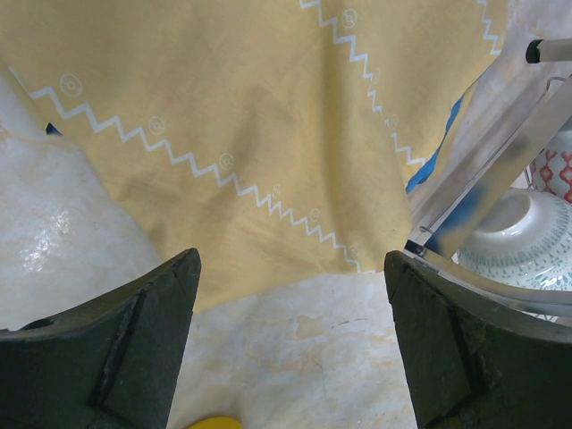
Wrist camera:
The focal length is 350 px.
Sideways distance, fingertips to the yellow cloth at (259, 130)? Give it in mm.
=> 24 mm left
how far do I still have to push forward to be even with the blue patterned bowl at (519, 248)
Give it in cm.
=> 7.7 cm
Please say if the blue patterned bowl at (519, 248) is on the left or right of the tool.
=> right
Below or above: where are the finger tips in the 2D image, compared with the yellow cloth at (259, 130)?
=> below
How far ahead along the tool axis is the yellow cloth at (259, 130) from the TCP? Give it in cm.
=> 11.9 cm
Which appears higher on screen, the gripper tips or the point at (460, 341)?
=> the gripper tips
